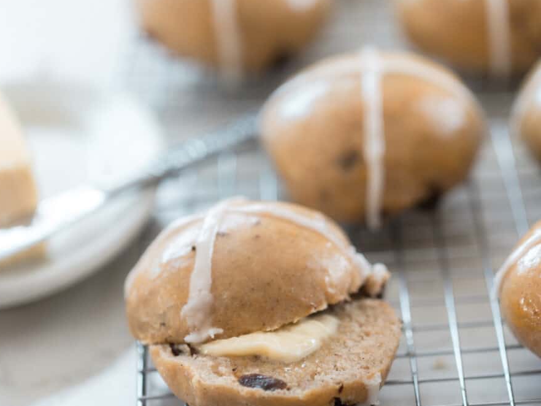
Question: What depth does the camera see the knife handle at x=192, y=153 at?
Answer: Around 44.2 cm.

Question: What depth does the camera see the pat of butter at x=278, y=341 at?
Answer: Around 34.4 cm.

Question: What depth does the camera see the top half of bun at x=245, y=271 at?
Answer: Around 34.9 cm.

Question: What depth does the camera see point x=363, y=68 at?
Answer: Around 42.1 cm.

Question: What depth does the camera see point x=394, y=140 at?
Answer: Around 40.6 cm.

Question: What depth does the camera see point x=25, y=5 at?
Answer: Around 58.2 cm.

